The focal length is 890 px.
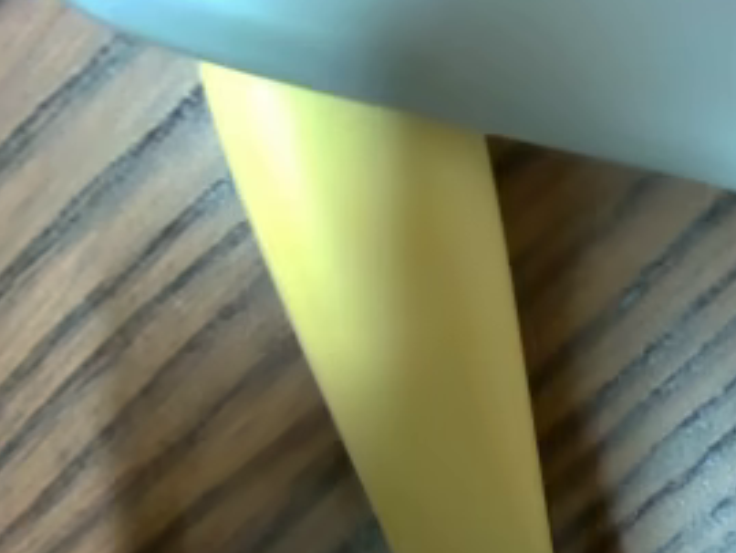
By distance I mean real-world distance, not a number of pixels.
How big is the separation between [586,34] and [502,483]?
0.135ft

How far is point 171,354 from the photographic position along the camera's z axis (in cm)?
9.1

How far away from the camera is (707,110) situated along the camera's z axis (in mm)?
73

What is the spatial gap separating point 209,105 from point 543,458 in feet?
0.158

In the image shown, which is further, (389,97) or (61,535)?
(61,535)

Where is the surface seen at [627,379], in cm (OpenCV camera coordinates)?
(2.6, 1.0, 8.8)

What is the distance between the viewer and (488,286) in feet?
0.263

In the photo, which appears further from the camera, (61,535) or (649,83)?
(61,535)

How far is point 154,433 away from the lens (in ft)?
0.305

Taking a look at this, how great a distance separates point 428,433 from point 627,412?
0.86 inches

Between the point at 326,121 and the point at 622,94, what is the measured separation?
24 millimetres

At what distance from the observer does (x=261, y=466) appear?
3.67 inches

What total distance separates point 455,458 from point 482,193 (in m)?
0.025

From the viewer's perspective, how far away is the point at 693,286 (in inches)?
3.34

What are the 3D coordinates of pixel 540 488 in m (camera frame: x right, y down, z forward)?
(0.018, 0.022, 0.089)

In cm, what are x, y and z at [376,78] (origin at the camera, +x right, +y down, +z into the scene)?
(0.1, -1.5, 7.0)

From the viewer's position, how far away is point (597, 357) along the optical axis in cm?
8.7

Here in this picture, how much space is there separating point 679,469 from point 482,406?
0.080 feet

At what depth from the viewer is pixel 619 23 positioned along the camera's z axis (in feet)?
0.233

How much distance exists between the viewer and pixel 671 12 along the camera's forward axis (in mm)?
71
